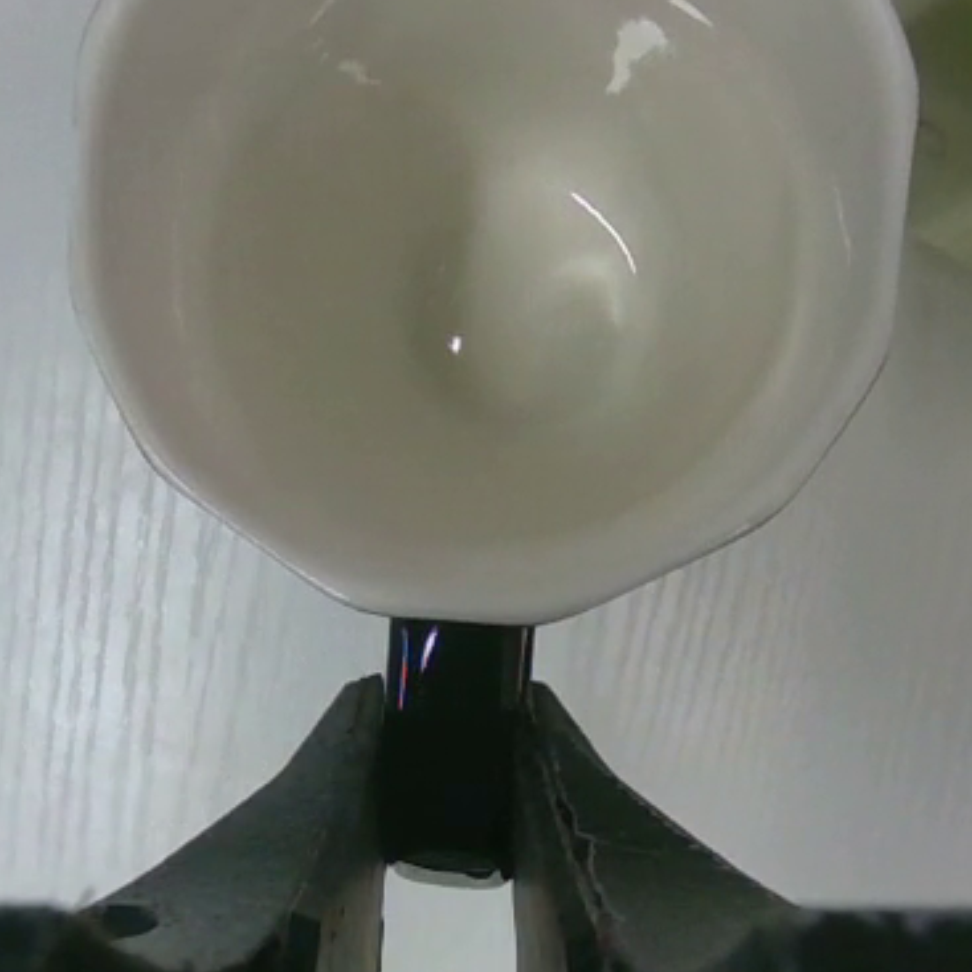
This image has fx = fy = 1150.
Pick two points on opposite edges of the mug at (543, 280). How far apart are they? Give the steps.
Physical size ~ 8.0 cm
Edge pixels: (75, 280), (896, 280)
Size in pixels = 896 - 75 = 821 px
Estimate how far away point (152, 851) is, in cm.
23.8
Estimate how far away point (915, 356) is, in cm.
22.1
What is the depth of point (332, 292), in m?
0.126
